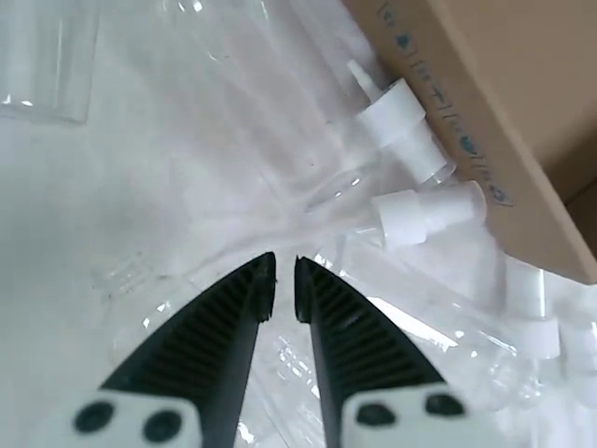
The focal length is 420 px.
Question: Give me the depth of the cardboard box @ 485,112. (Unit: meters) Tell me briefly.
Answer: Along the camera's viewing axis, the cardboard box @ 485,112 is 0.139 meters out.

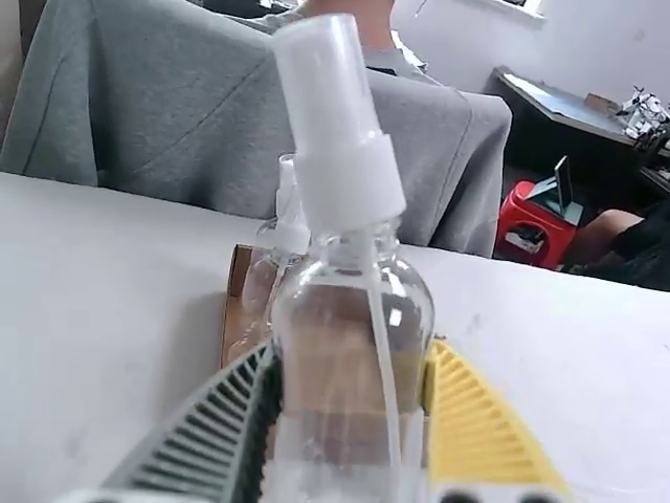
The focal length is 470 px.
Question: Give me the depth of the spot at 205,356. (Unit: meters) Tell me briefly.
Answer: Along the camera's viewing axis, the spot at 205,356 is 0.353 meters out.

